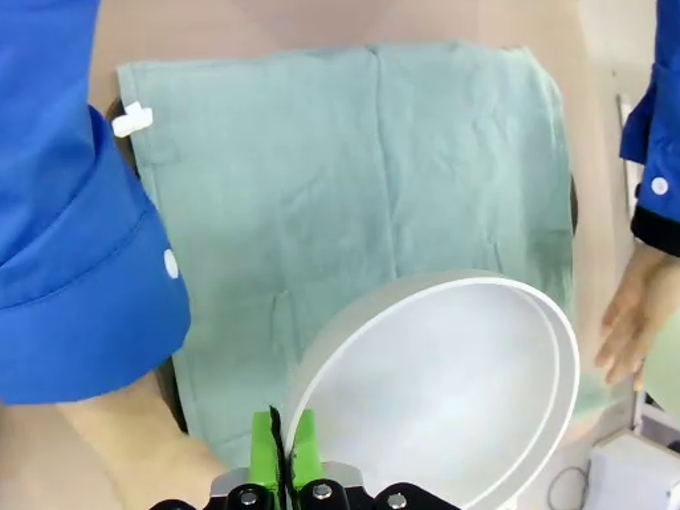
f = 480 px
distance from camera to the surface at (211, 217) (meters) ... 0.352
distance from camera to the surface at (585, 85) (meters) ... 0.477
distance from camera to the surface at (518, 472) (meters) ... 0.170
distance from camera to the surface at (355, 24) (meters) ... 0.384
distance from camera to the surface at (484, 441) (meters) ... 0.176
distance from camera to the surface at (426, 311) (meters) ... 0.161
